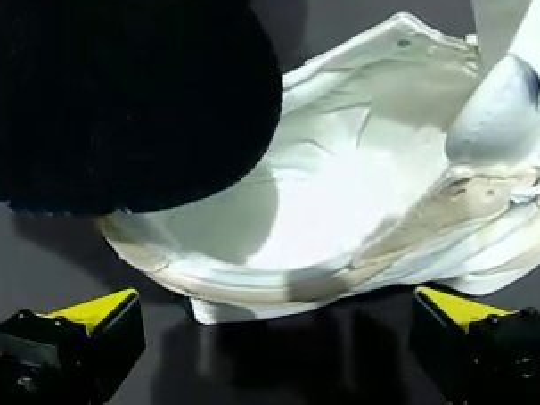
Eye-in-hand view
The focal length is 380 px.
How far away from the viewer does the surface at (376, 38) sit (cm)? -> About 11.3 cm
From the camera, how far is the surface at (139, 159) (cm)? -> About 7.4 cm
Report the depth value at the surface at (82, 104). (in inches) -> About 2.6 in
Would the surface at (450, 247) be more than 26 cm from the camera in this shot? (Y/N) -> N
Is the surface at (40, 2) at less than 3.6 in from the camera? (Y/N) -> Y
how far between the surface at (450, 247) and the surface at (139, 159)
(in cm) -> About 10.6 cm
